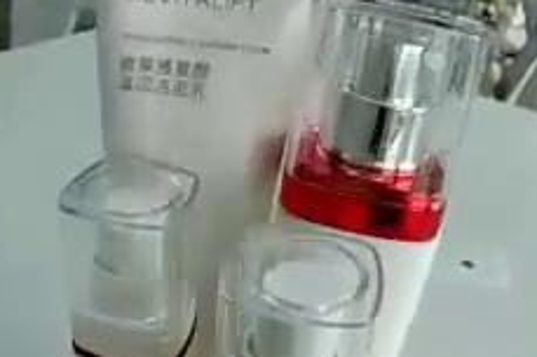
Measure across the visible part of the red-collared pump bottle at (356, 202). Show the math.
True size: about 3.6 cm
Endpoints: (283, 186), (443, 223)
Size in the image = sqrt((443 - 283)^2 + (223 - 186)^2) = 164 px
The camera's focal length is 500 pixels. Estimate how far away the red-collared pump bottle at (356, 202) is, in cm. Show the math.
Depth = focal length * true size / size in the image = 500 * 3.6 / 164 = 11.0 cm
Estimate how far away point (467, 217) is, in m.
0.39
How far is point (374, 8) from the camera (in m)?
0.10
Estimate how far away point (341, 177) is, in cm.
10.7
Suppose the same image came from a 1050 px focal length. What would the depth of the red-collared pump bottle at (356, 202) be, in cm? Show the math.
Depth = focal length * true size / size in the image = 1050 * 3.6 / 164 = 23.0 cm
